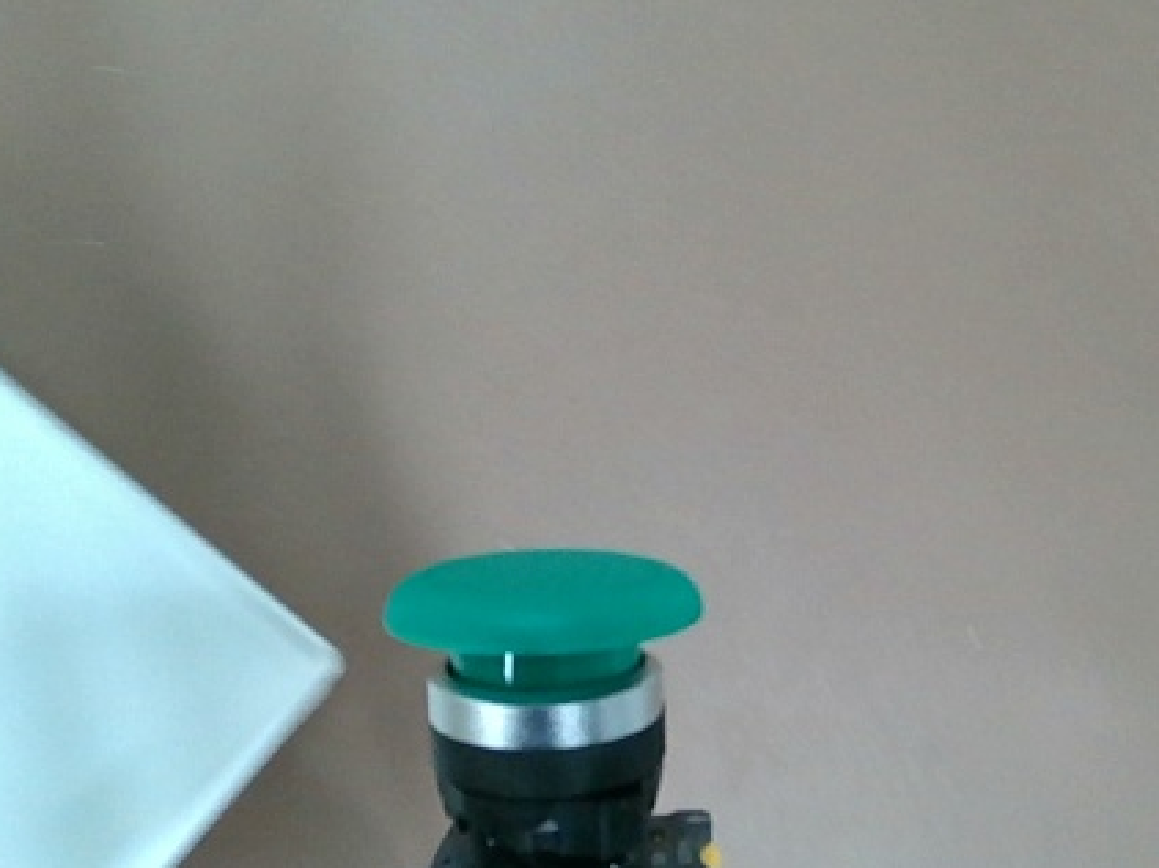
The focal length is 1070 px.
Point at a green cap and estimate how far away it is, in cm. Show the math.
Position in the image: (534, 624)
Endpoints: (385, 626), (685, 626)
Apparent size = 685 - 385 = 300 px
Real size ~ 3.6 cm
Depth = focal length * real size / apparent size = 1070 * 3.6 / 300 = 12.8 cm
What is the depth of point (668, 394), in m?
0.368
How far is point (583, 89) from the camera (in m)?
0.377
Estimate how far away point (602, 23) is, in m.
0.381
